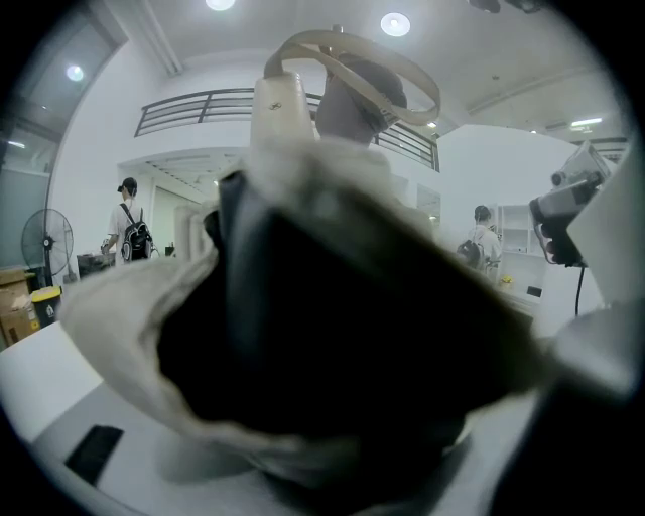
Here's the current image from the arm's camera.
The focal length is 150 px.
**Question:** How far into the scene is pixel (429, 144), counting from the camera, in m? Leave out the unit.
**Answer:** 2.50

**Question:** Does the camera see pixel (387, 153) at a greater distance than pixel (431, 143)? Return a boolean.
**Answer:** False

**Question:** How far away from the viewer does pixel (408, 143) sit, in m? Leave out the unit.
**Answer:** 2.39

